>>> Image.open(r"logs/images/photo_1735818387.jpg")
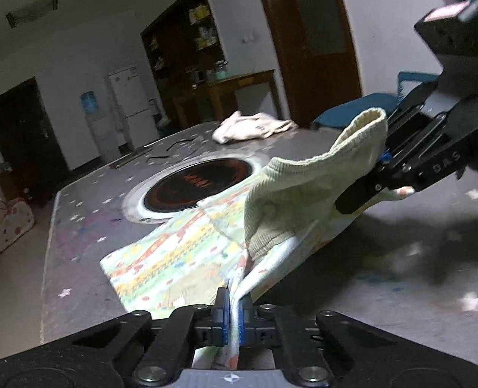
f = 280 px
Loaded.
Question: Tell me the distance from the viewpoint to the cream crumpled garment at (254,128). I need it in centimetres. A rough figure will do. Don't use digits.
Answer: Seventy-four centimetres.

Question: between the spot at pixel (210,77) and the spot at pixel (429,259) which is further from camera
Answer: The spot at pixel (210,77).

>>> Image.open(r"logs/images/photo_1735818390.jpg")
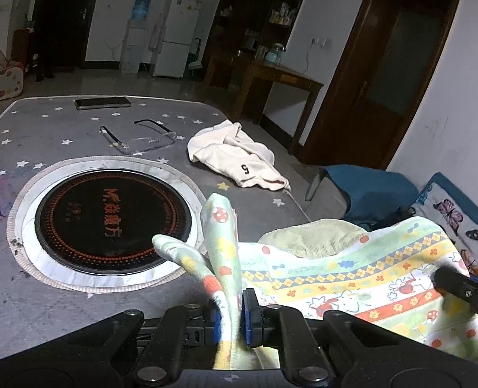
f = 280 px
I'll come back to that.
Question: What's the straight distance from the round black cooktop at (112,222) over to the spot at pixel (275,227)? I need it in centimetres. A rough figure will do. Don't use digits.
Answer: Twenty-six centimetres.

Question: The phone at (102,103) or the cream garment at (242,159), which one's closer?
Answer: The cream garment.

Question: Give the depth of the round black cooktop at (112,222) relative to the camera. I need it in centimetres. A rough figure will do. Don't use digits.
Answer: Thirty-six centimetres.

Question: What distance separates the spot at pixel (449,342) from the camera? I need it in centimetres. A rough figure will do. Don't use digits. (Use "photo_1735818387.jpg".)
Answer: Fifteen centimetres.

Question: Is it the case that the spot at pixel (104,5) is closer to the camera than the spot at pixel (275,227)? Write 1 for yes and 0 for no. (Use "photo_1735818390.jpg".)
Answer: 0

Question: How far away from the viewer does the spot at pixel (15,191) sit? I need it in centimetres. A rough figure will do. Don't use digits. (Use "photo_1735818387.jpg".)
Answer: Three hundred twenty-one centimetres.

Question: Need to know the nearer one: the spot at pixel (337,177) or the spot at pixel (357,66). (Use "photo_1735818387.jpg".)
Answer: The spot at pixel (337,177).

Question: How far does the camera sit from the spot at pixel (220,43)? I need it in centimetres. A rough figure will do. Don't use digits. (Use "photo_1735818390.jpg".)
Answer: Four hundred six centimetres.

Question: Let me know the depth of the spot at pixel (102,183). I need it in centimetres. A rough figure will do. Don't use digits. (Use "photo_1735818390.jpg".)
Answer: Forty-three centimetres.

